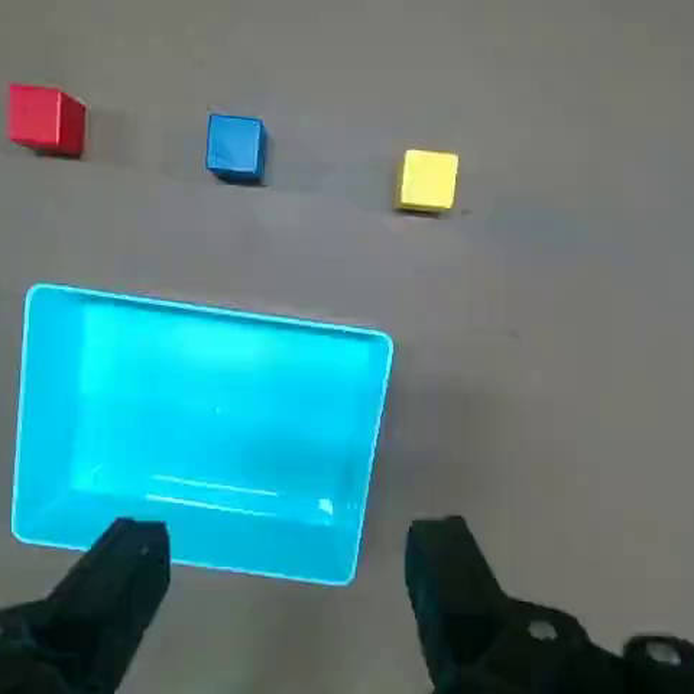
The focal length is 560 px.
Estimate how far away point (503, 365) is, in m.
0.592
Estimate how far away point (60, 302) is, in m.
0.529
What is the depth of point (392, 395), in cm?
59.6
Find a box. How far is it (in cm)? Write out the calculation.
Position in the image: (200, 554)
Endpoints: (175, 562), (211, 308)
Apparent span = sqrt((211 - 175)**2 + (562 - 308)**2) = 257 px
True span ~ 25.0 cm
Depth = focal length * true span / apparent span = 560 * 25.0 / 257 = 54.5 cm
